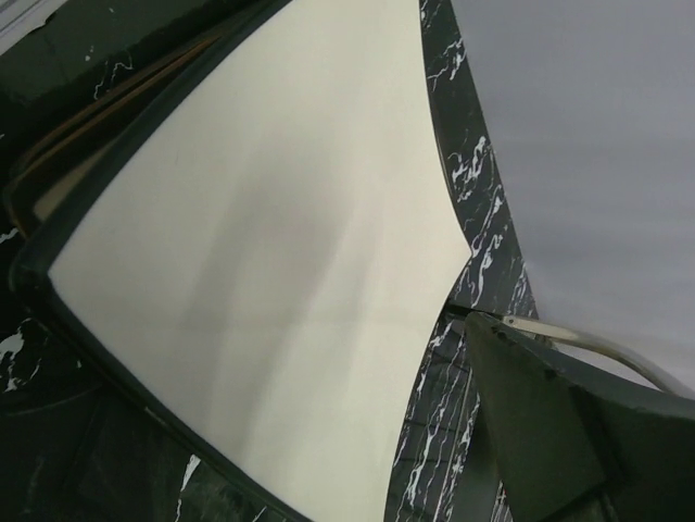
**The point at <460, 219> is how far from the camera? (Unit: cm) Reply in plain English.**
The distance from the camera to the point at <460, 219> comes out to 38.9 centimetres.

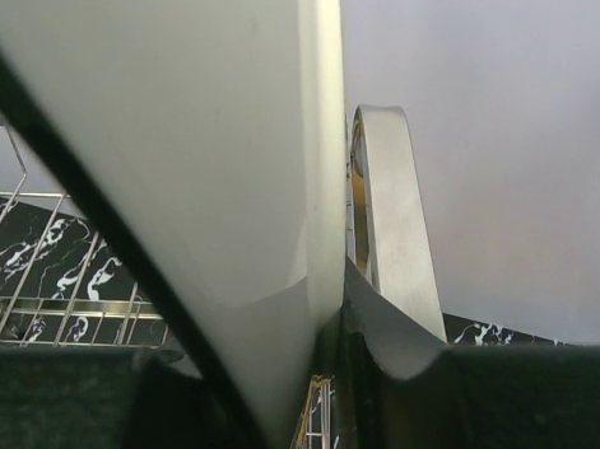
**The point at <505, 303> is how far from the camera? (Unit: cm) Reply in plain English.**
The distance from the camera to the point at <505, 303> comes out to 58.1 centimetres.

